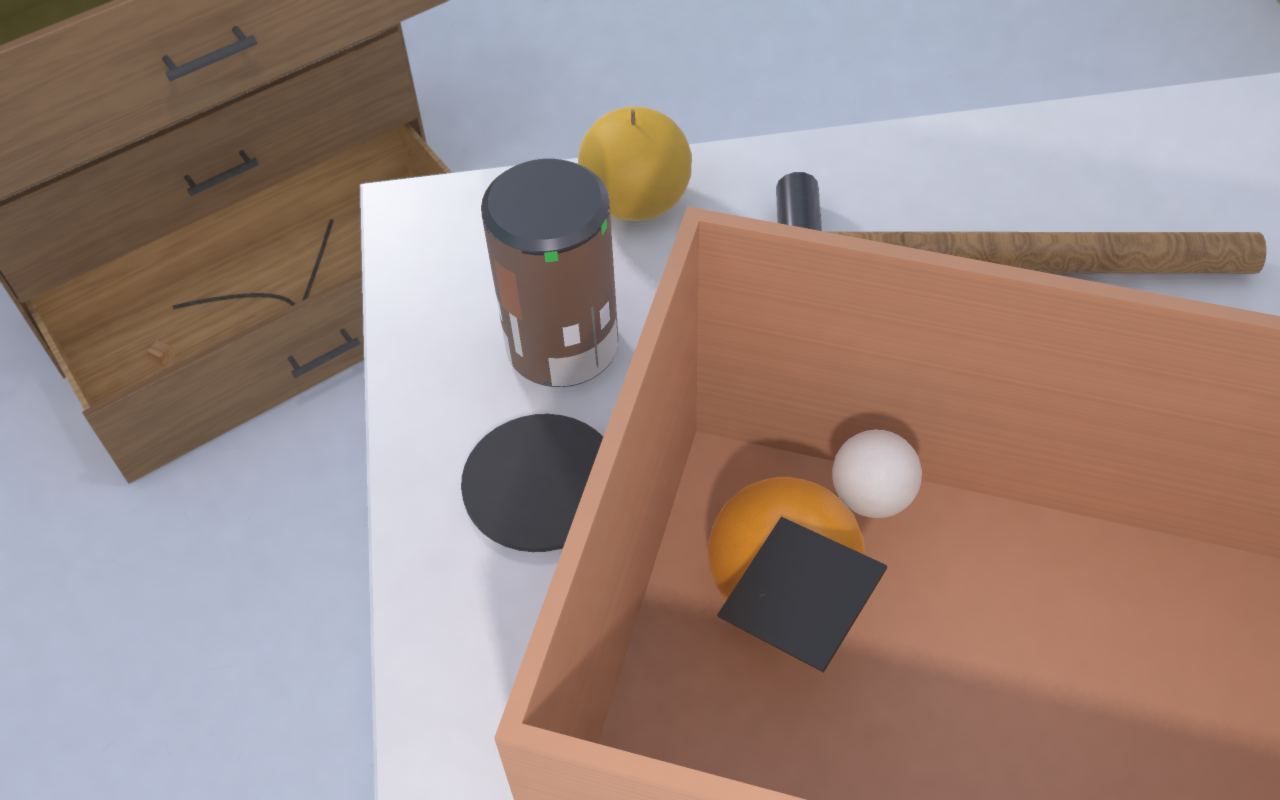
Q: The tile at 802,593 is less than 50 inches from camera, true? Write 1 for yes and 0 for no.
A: 1
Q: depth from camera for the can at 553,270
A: Around 25.7 inches.
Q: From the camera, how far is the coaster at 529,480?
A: About 27.4 inches.
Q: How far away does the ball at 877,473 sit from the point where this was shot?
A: 23.7 inches, roughly.
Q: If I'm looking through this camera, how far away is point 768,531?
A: The camera is 23.3 inches from point 768,531.
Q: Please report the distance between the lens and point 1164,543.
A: That's 26.2 inches.
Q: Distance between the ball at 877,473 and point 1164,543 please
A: They're about 6.9 inches apart.
